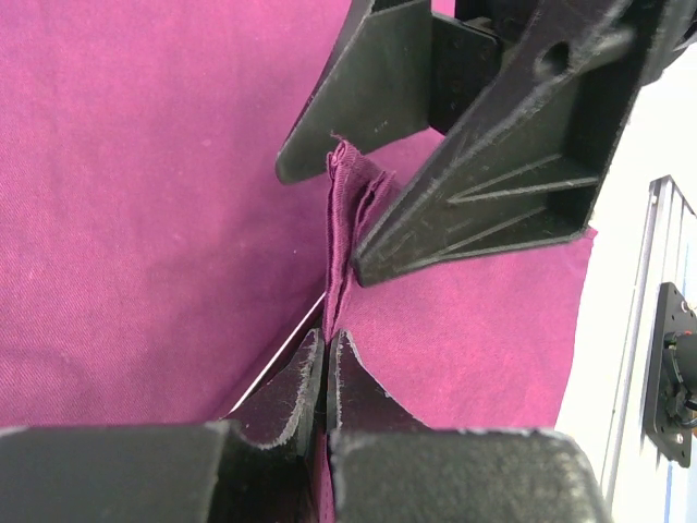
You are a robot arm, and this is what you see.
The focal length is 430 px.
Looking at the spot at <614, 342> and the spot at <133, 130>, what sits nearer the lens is the spot at <133, 130>.
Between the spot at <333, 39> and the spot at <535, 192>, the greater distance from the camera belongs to the spot at <333, 39>.
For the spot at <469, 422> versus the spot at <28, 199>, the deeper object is the spot at <469, 422>.
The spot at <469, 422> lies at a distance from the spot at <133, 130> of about 0.242 m.
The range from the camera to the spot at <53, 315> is 0.161 m.
